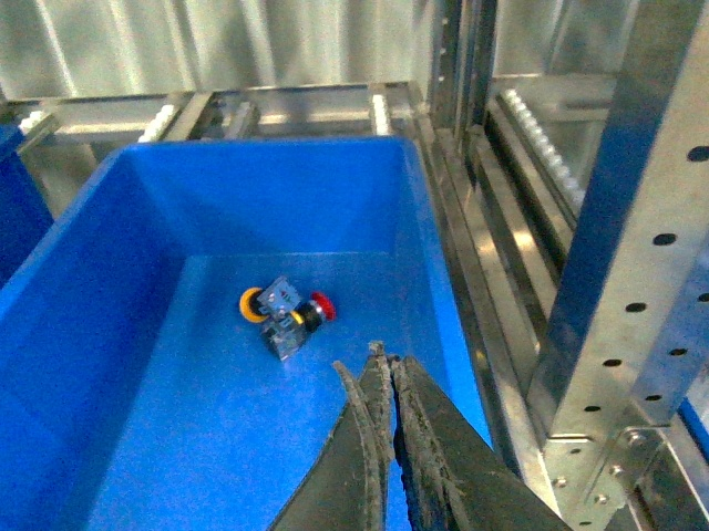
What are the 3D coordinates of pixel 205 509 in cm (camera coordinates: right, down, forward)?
(-12.6, 20.2, 37.0)

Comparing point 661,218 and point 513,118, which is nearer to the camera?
point 661,218

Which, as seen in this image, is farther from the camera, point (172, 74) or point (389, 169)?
point (172, 74)

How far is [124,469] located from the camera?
396 mm

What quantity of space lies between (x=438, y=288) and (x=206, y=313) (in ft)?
1.056

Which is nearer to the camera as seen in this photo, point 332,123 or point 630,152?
point 630,152

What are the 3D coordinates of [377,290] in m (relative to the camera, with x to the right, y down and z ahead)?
(0.028, 0.024, 0.555)

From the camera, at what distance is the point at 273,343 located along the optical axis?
0.471 meters

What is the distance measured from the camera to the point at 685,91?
0.197 meters

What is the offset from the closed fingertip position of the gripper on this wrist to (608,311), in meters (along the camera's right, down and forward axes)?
(0.151, 0.003, 0.174)

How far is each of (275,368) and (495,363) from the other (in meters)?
0.231

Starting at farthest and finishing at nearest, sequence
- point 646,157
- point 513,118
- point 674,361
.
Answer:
point 513,118 → point 674,361 → point 646,157

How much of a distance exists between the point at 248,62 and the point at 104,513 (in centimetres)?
94.0

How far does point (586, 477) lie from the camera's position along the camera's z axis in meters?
0.393

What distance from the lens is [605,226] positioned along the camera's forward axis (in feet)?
0.843

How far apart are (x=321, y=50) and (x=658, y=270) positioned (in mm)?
933

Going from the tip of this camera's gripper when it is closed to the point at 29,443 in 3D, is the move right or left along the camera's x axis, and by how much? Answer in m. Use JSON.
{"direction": "left", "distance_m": 0.266}

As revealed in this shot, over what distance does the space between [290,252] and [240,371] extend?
0.630 feet

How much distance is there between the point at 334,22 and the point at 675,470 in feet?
3.245

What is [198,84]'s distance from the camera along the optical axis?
1.036 metres

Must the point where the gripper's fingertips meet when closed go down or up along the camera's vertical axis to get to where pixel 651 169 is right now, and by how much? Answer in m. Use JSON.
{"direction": "up", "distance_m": 0.073}

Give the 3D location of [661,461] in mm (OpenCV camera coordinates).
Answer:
(265, 165, 377)

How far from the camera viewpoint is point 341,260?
0.598 m

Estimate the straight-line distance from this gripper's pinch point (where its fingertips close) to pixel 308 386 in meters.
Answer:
0.374

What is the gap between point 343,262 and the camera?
1.948ft

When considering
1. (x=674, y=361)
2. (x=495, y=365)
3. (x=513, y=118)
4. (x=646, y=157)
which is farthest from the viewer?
(x=513, y=118)

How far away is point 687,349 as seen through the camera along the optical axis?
0.301 metres
